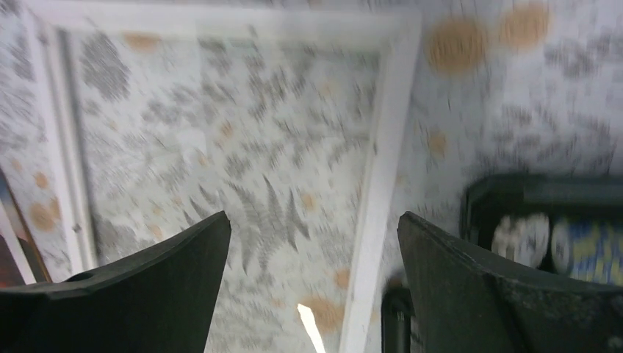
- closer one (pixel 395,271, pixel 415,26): pixel 415,26
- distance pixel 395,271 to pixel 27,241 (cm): 46.7
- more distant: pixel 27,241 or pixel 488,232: pixel 27,241
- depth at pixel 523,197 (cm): 18.4
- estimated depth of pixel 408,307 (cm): 25.9
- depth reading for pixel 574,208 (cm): 17.6
